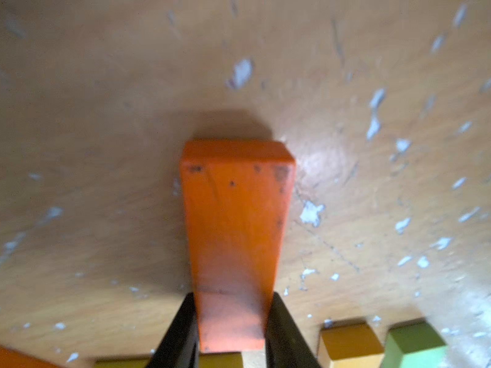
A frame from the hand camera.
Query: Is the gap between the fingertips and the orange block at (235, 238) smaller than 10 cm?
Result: yes
